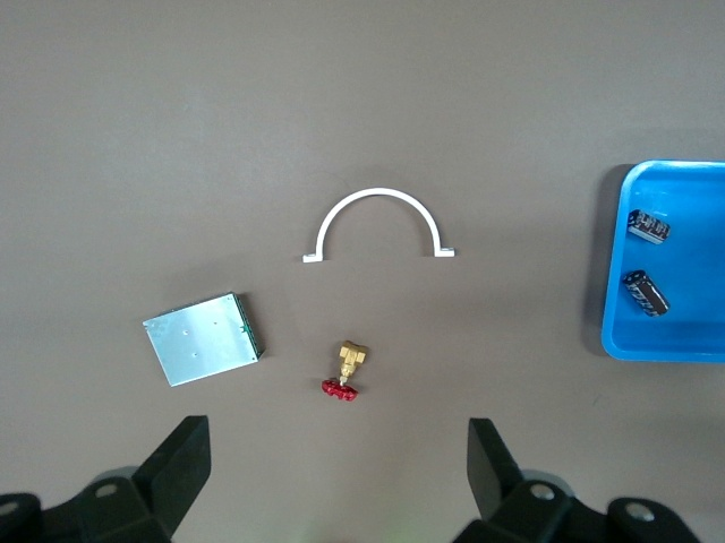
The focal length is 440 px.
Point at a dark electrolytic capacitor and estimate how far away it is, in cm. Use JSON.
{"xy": [646, 293], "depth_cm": 57.2}
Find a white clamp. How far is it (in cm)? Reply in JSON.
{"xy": [438, 251], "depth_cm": 57.2}
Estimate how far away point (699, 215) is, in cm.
57.7
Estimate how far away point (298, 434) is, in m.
0.652
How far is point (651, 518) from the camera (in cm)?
9.2
